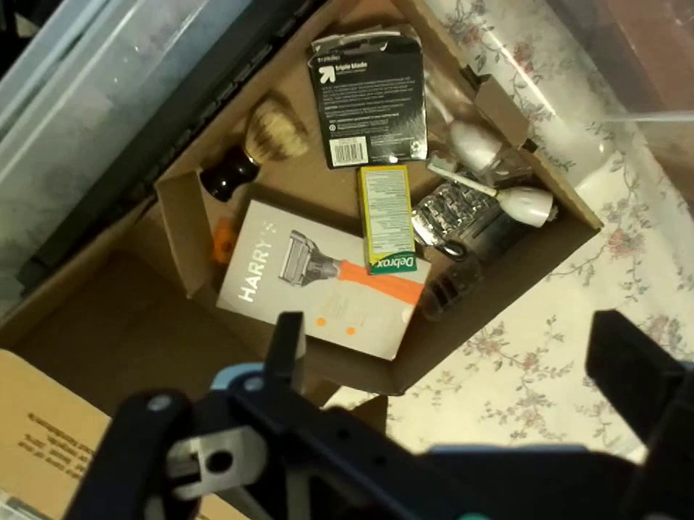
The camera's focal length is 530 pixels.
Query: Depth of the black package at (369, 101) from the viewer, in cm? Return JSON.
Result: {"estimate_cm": 47.6}
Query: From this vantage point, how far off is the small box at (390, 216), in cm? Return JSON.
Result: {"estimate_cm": 50.1}
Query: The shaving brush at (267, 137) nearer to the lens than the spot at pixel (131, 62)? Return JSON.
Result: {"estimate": false}
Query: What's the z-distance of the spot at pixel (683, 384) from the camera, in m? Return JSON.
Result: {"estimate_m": 0.117}
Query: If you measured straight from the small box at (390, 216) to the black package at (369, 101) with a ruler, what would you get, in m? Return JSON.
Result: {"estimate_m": 0.106}
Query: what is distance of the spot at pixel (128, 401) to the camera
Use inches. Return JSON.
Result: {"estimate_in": 4.2}
